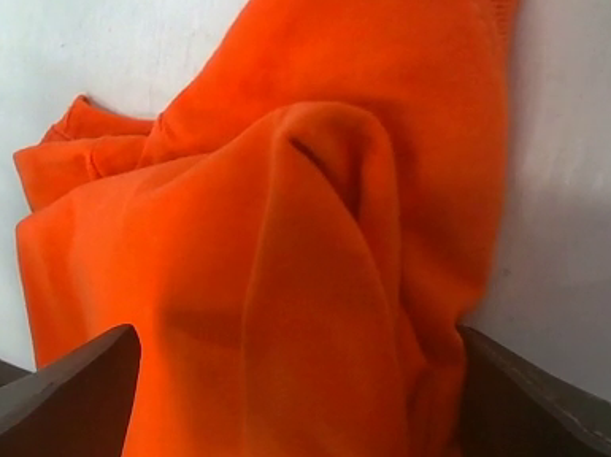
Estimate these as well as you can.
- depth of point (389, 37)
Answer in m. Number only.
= 0.140
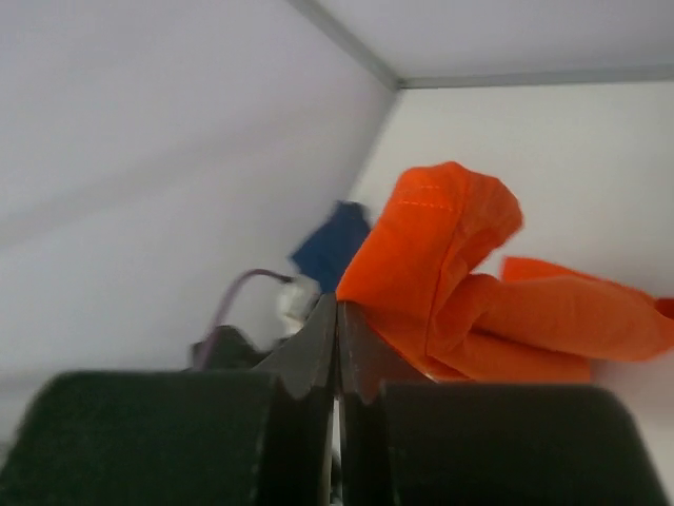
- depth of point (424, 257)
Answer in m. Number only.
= 0.141
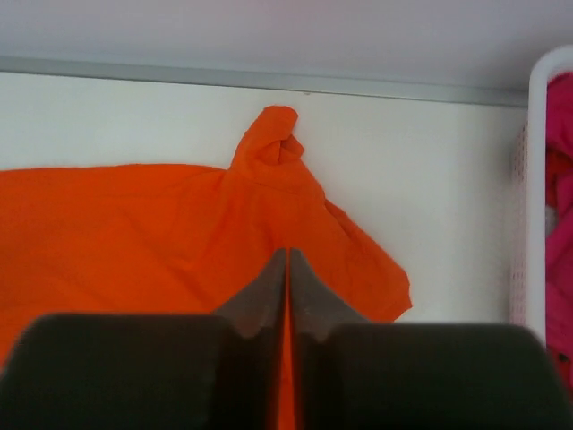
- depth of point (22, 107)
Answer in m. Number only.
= 0.479
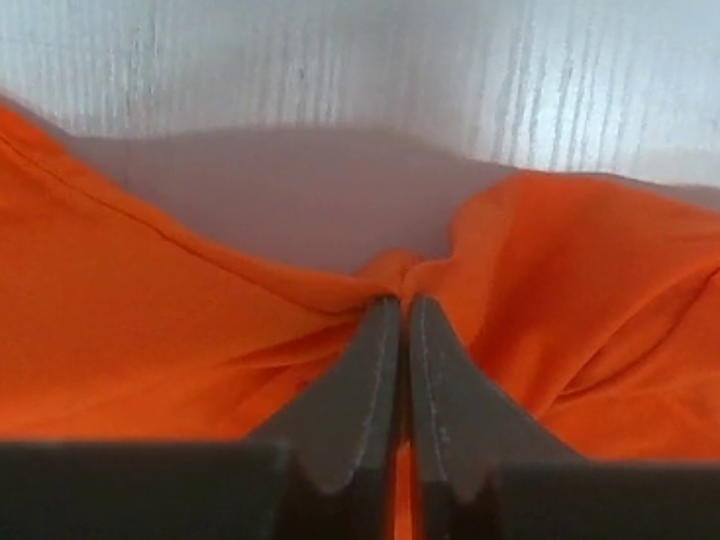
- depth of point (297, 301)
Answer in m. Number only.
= 0.215
